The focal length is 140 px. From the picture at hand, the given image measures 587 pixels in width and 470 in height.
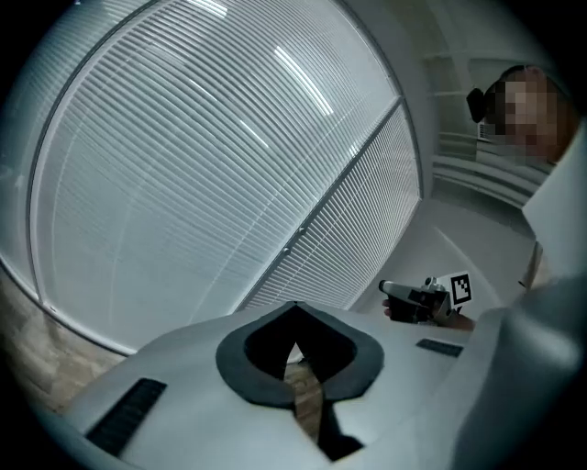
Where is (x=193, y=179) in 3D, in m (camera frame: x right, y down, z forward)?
(-0.296, -0.166, 0.343)

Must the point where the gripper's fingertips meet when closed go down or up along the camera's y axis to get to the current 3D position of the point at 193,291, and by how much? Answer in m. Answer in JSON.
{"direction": "down", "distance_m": 0.173}

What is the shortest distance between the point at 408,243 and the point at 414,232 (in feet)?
0.49

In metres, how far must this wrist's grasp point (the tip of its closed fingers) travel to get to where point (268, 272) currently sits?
0.51

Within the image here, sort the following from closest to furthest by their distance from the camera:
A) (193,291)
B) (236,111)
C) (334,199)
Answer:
(236,111) < (193,291) < (334,199)

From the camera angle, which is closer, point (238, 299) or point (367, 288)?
point (238, 299)

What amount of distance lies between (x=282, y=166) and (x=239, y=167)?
0.498 ft

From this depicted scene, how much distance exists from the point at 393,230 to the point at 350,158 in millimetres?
882

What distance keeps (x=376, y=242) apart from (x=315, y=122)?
0.94m

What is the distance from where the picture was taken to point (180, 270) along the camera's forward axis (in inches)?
16.21

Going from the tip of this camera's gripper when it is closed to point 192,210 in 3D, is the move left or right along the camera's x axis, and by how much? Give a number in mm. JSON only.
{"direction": "left", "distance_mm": 325}

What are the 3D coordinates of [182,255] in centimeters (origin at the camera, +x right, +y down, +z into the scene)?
(-38.4, 7.1, 40.3)

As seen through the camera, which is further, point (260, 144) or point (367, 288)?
point (367, 288)

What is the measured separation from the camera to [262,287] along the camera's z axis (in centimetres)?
62.8

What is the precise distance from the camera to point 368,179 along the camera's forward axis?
2.299ft

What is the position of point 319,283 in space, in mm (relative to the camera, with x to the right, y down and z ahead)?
(162, 302, 835)

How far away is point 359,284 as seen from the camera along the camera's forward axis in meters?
1.14

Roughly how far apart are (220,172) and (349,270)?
0.97 m

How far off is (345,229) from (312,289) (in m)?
0.42

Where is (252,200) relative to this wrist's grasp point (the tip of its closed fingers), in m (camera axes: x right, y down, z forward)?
(-0.151, -0.174, 0.352)

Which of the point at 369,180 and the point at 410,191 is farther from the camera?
the point at 410,191

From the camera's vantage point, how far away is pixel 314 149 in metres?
0.49

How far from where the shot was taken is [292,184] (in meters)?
0.51

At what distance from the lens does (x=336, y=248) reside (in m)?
0.78

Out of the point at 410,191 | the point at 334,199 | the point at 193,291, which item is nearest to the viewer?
the point at 193,291

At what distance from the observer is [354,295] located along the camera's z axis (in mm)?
1189

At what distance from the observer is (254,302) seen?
637mm
